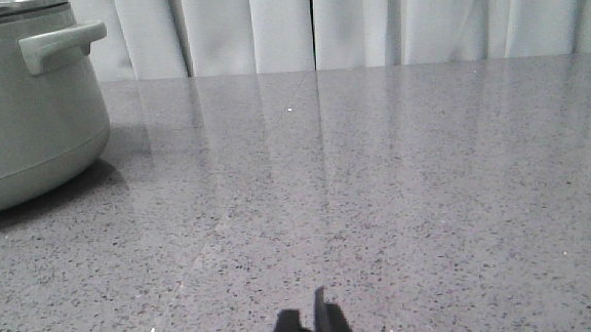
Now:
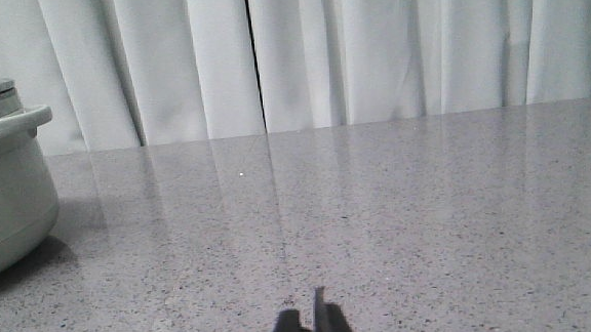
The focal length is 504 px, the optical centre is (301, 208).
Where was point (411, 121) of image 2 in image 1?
[472, 63]
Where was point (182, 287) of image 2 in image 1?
[230, 215]
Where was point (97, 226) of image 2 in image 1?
[147, 152]
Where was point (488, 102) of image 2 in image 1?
[558, 48]
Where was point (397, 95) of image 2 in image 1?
[459, 35]
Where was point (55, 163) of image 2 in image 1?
[104, 89]
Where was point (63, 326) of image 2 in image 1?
[115, 244]
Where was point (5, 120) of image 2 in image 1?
[60, 33]
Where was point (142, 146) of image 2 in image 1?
[189, 76]
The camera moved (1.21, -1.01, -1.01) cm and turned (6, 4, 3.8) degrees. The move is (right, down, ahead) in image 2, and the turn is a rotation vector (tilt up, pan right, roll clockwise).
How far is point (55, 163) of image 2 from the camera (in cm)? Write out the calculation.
In image 1: (104, 89)
Lens distortion: small
With the camera's turn undone = (104, 89) rotated by (-6, -4, -3.8) degrees = (60, 155)
Disparity in y = 155 − 163 = -8 px, too small to triangulate
Depth by eye ≈ 76.6 cm
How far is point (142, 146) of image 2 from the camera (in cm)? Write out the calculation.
In image 1: (189, 76)
Lens distortion: small
With the camera's turn undone = (189, 76) rotated by (-6, -4, -3.8) degrees = (147, 138)
Disparity in y = 138 − 146 = -8 px, too small to triangulate
Depth by eye ≈ 80.7 cm
